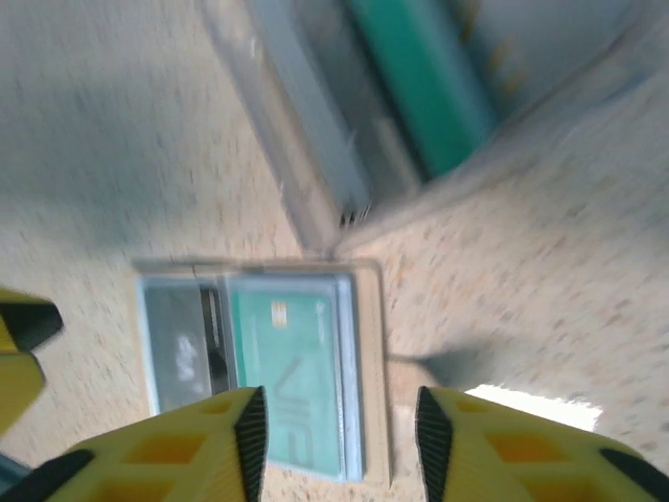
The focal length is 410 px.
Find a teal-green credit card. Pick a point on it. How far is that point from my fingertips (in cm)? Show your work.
Where the fingertips would meet: at (342, 407), depth ≈ 9.3 cm
Teal-green credit card: at (284, 329), depth ≈ 18.9 cm
Forward = object depth - fingertip depth = 18.9 - 9.3 = 9.6 cm
Right of the fingertips ≈ -2.5 cm
Down from the fingertips ≈ 0.0 cm
Straight-line distance = √(forward² + right² + down²) = √(9.6² + (-2.5)² + 0.0²) = 9.9 cm
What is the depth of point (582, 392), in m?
0.149
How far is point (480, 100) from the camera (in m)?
0.150
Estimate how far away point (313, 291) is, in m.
0.181
